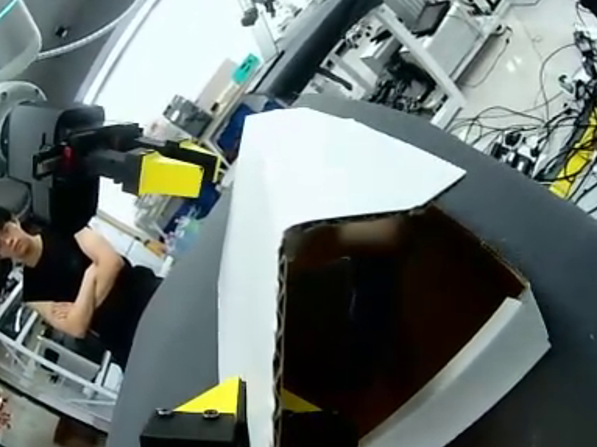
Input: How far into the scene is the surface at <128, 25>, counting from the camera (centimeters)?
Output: ~342 centimeters
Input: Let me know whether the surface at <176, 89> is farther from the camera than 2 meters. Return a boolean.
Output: True
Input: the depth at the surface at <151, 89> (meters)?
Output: ~4.08 meters
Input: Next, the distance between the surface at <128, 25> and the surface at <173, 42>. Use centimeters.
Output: ~70 centimeters
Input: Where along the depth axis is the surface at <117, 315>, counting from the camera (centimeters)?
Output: ~110 centimeters
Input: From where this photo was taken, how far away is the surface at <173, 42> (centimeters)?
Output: ~385 centimeters
